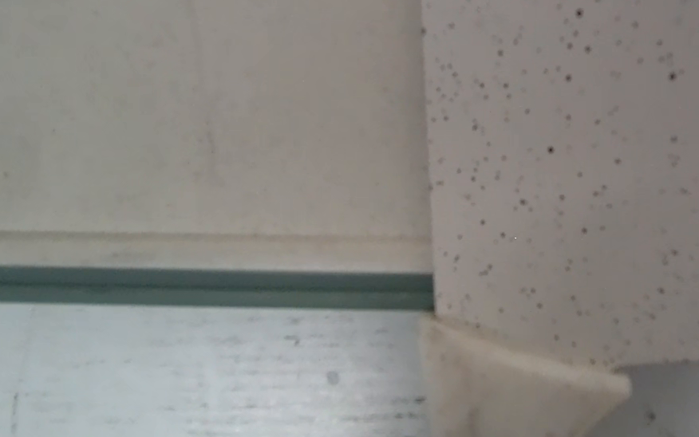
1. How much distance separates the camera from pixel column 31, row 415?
12.9 centimetres
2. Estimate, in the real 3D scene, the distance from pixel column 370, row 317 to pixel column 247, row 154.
3.6 centimetres
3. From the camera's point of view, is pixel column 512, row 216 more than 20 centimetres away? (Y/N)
N
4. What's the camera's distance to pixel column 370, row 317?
10.7 centimetres
